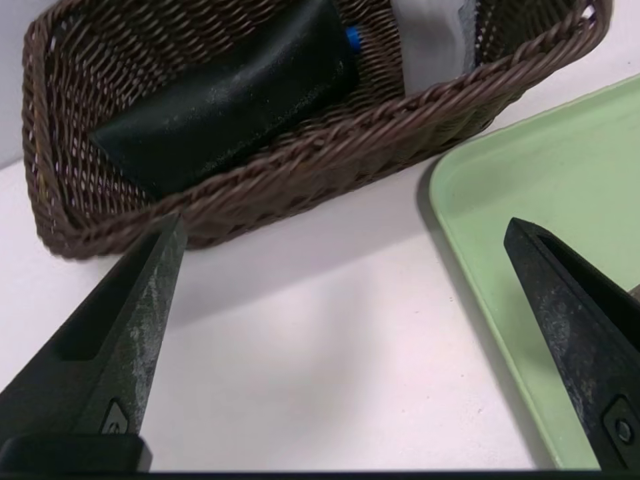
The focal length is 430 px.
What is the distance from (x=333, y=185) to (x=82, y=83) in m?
0.187

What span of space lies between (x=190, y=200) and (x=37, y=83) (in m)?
0.143

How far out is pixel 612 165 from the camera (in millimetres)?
259

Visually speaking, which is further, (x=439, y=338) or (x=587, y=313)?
(x=439, y=338)

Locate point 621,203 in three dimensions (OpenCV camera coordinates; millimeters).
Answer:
(174, -21, 249)

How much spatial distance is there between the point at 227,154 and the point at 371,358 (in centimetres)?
16.0

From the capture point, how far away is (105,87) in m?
0.306

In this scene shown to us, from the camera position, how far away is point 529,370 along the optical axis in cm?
22.7

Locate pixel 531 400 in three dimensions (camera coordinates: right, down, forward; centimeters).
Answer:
(10.7, 8.1, 21.8)

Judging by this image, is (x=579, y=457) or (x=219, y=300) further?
(x=219, y=300)

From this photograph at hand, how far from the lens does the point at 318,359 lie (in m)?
0.259

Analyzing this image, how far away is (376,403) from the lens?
0.793 ft

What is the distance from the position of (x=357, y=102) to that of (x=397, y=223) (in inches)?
3.86

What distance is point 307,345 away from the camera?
0.264m

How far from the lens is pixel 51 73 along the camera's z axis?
0.268 meters

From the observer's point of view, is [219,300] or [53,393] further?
[219,300]

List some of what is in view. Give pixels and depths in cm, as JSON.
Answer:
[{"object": "black case", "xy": [231, 120], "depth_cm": 27.2}, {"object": "pen", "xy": [353, 39], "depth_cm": 31.3}]

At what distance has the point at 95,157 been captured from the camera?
0.272m
